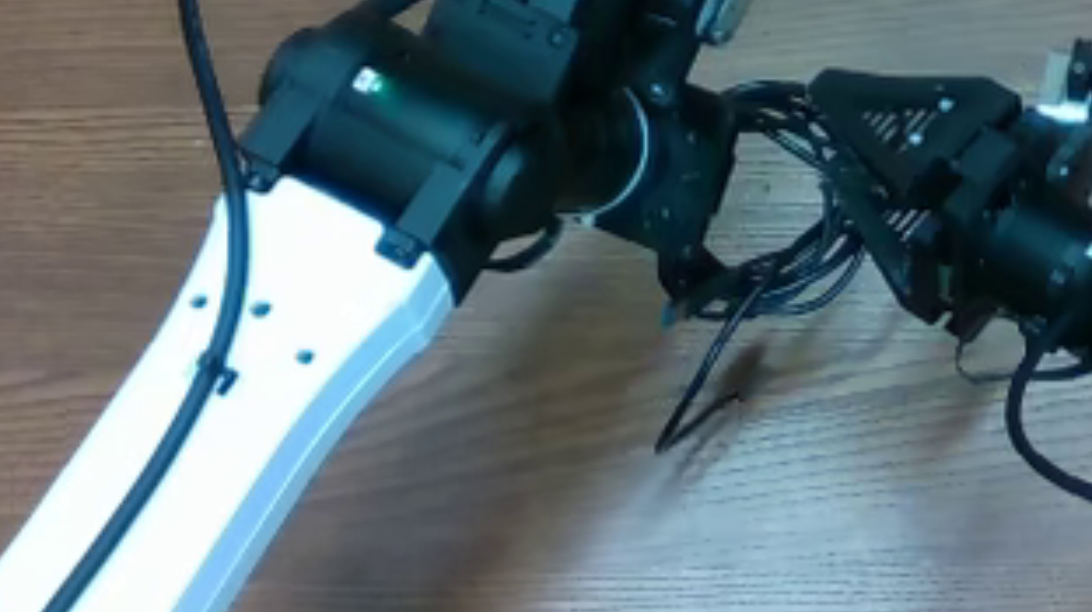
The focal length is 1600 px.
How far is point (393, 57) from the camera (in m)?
0.470
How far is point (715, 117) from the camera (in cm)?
62.0
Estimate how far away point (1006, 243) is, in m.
0.645
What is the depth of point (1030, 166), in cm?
65.4
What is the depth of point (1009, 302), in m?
0.650
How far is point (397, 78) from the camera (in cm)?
46.6
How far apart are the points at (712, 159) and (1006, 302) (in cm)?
13.7
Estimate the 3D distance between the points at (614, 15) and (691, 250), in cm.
12.2
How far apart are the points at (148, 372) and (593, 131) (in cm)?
18.3
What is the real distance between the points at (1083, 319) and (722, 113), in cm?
16.3
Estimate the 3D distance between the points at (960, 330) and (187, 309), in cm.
35.6
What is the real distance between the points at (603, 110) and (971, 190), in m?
0.153
